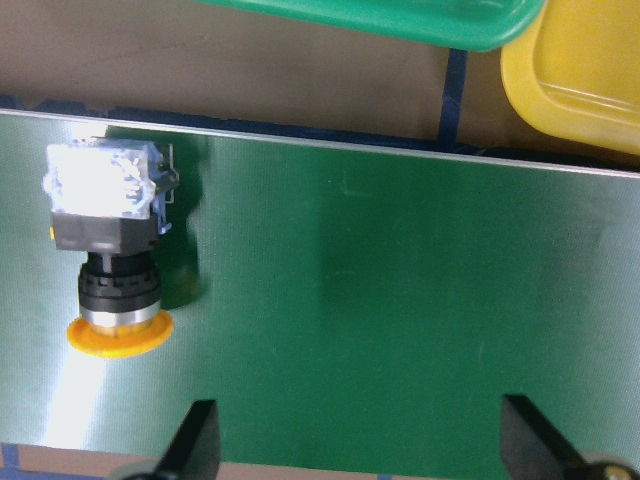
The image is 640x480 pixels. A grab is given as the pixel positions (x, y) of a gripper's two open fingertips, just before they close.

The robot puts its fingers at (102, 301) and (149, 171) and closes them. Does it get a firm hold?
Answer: No

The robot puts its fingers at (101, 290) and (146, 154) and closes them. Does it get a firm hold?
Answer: No

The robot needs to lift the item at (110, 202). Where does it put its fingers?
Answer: [[51, 238], [199, 239]]

